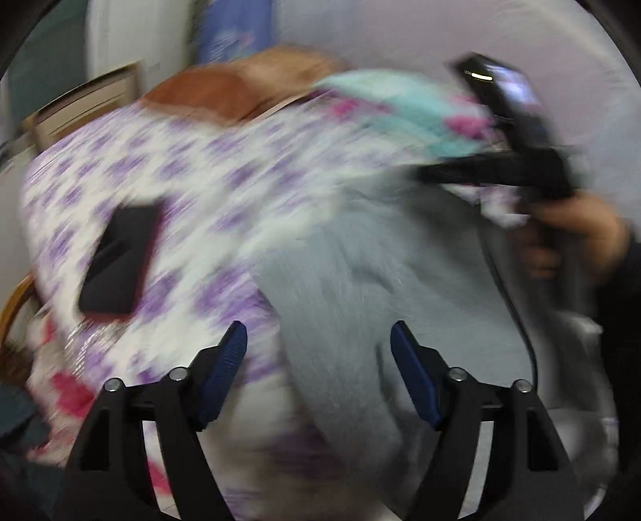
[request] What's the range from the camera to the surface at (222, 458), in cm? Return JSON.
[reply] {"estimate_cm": 11}
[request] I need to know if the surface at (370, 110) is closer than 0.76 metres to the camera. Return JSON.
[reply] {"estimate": true}
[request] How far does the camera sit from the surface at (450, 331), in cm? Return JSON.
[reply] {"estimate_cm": 18}
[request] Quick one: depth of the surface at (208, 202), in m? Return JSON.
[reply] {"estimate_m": 0.23}
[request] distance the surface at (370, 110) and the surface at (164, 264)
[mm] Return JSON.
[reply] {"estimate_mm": 465}
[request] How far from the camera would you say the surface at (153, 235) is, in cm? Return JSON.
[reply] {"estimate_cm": 19}
